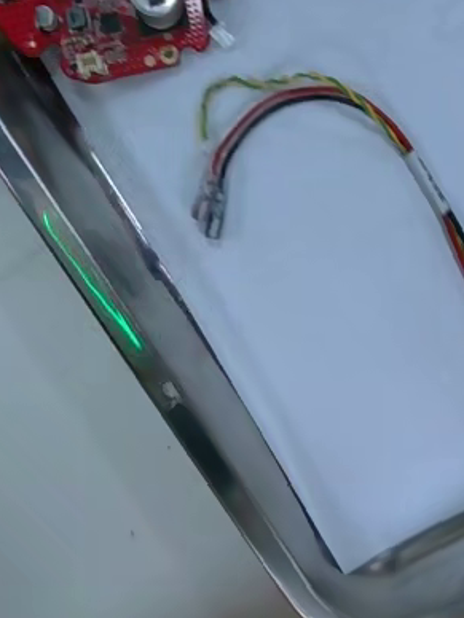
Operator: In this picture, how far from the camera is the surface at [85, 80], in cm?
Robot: Relative to the camera, the surface at [85, 80] sits at a depth of 22.4 cm.
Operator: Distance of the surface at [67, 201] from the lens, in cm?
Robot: From where the picture was taken, the surface at [67, 201] is about 21.7 cm away.
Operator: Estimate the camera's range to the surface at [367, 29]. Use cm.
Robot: The distance between the lens and the surface at [367, 29] is 21.7 cm.
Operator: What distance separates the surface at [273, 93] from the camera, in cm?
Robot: Judging by eye, the surface at [273, 93] is 22.5 cm from the camera.
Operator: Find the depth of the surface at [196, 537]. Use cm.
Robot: The surface at [196, 537] has a depth from the camera of 25.7 cm.
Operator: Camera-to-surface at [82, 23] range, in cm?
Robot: The surface at [82, 23] has a depth from the camera of 22.0 cm.
